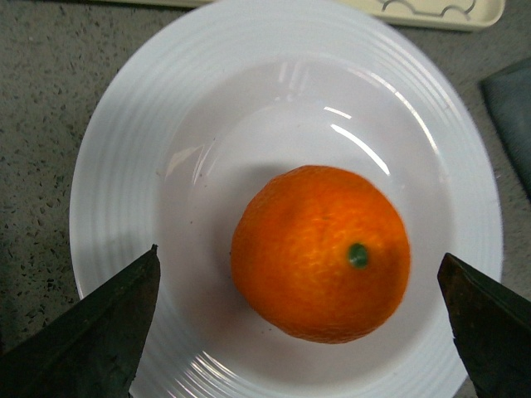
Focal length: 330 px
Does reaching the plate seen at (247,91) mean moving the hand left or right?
left
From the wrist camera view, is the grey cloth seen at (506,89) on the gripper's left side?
no
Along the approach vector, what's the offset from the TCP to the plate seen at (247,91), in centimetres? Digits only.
9.0
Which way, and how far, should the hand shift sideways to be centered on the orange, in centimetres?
right: 0.8
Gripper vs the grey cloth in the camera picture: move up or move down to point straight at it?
up
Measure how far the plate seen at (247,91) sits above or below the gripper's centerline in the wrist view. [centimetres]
up: 3.3
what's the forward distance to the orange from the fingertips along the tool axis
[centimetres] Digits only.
0.8
